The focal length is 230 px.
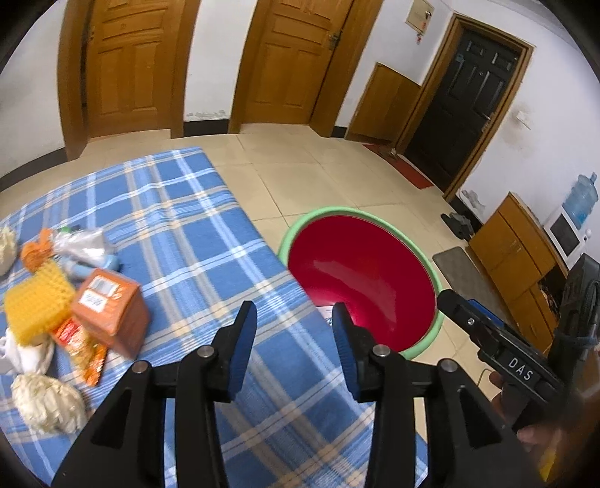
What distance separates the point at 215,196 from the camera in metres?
0.27

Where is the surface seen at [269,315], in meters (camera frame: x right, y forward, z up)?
(-0.024, 0.194, -0.059)

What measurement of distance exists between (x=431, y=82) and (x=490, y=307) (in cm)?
225.3

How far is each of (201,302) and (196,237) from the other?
76mm

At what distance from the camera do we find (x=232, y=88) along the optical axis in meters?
1.30

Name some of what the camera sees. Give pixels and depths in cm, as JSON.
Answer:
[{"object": "plaid tablecloth", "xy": [180, 225], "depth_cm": 23.1}]

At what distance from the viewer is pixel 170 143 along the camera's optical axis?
52.23 inches

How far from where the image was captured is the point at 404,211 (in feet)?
4.95

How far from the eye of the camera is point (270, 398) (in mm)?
148

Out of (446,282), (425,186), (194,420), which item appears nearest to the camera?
(194,420)

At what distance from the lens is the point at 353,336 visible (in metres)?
0.09

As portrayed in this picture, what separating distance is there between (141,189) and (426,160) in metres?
2.72

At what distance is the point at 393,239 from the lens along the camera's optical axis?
1.202 feet

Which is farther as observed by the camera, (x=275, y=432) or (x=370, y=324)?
(x=370, y=324)

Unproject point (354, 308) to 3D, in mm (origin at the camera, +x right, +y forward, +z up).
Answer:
(129, 499, -135)

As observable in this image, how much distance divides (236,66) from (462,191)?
7.284 ft

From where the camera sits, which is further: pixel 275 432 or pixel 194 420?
pixel 275 432

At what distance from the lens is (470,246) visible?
1480 millimetres
